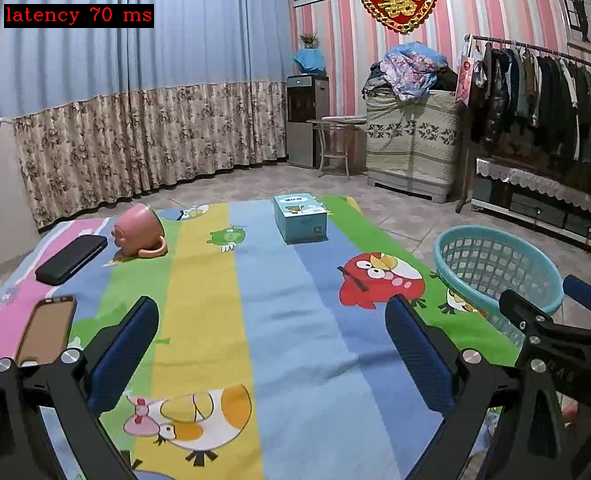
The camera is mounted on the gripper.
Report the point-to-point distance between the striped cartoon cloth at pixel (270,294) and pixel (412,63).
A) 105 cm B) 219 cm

B) 219 cm

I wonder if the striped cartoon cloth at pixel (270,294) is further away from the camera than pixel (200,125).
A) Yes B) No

B) No

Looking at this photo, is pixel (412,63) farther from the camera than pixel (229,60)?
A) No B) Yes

A) No

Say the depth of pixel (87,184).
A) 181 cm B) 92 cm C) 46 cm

A) 181 cm

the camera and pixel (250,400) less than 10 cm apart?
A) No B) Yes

A) No

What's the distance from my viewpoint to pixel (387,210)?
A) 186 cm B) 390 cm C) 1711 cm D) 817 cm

A) 186 cm

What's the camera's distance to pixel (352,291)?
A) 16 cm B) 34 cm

B) 34 cm

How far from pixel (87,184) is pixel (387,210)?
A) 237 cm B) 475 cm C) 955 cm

A) 237 cm

